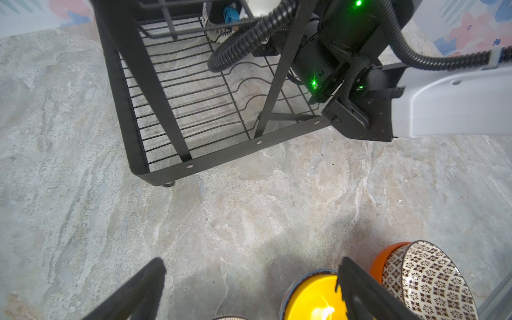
the yellow bowl at (313, 299) lateral displacement from the fingertips	Right 7.0 centimetres
finger-to-white patterned bowl at (426, 283) gap	30.1 centimetres
the orange bowl at (378, 264) forward distance from tips along the tool axis	8.9 centimetres
